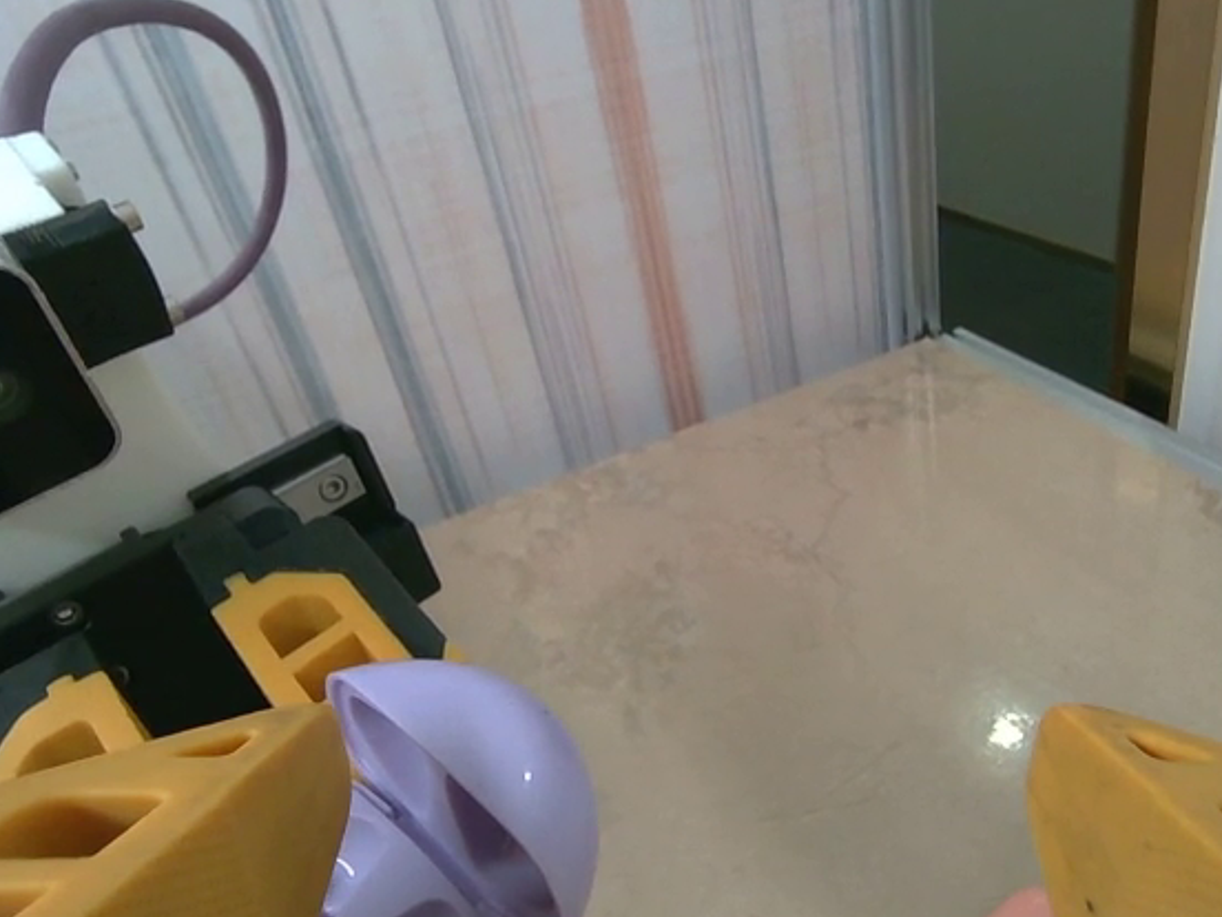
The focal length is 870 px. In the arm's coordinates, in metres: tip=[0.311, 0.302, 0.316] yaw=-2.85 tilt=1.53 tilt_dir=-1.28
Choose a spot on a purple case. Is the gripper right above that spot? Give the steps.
Purple case: pixel (468, 851)
Spot straight below the gripper: below the image
Gap right in the image ≈ -0.028 m
Gap up in the image ≈ -0.001 m
Image right, in the arm's axes = (cos(yaw), sin(yaw)) = (cos(-2.85), sin(-2.85)) = (-0.958, -0.287)
Image up, in the arm's axes = (-sin(yaw), cos(yaw)) = (0.287, -0.958)
Move = gap right × image right + gap up × image up = -0.028 × (-0.958, -0.287) + (-0.001) × (0.287, -0.958) = (0.027, 0.009) m
New position = tip + move = (0.311, 0.302) + (0.027, 0.009) = (0.338, 0.311) m
Distance to move = √(0.027² + 0.009²) = 0.028 m
Lined up (within 0.02 m)? 0.028 ≥ 0.02, so no
